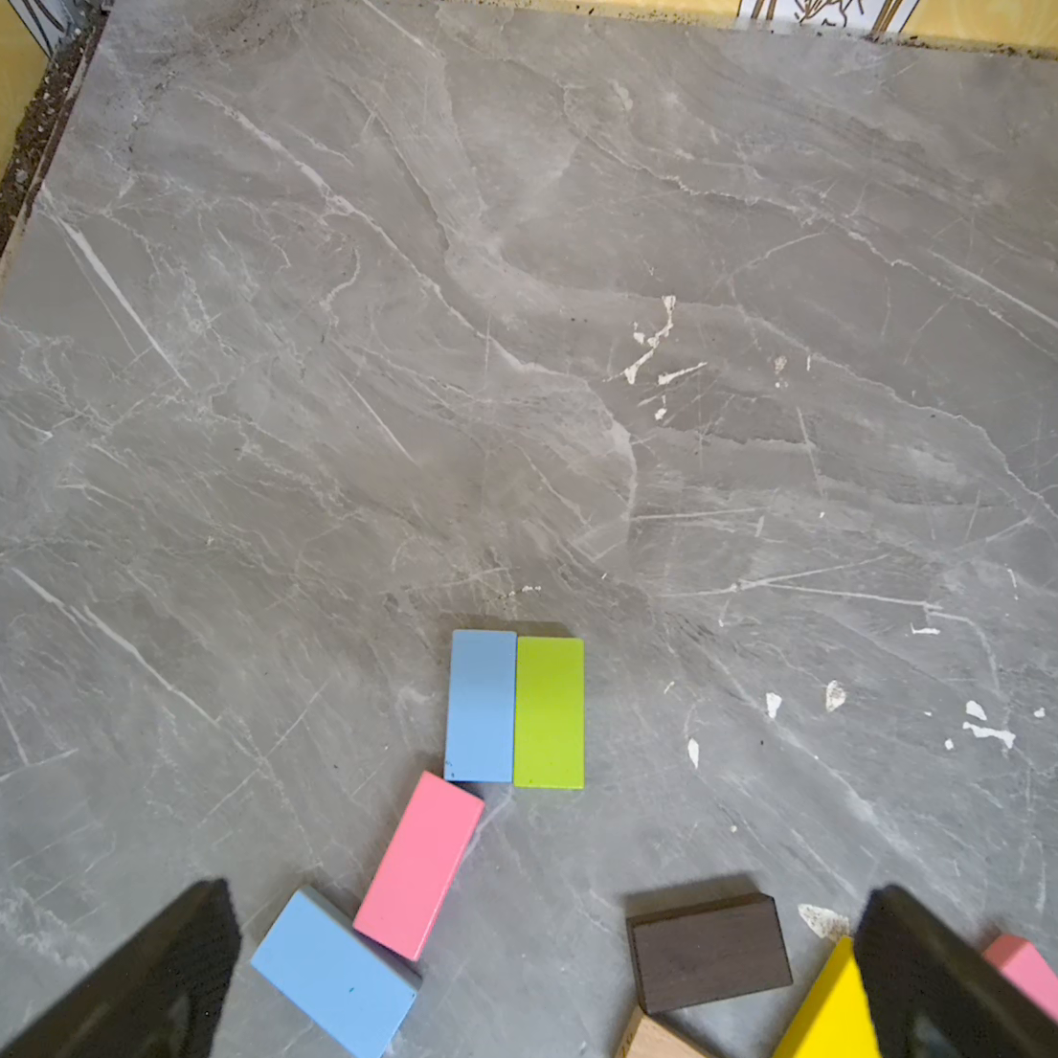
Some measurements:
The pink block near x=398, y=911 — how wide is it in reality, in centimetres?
2.8 cm.
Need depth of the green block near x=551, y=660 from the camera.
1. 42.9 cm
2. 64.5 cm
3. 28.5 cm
3
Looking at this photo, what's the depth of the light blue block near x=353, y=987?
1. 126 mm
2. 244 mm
2
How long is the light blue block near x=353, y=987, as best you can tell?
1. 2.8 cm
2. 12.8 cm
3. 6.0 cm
3
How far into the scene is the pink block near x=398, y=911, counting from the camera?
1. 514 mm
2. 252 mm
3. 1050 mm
2
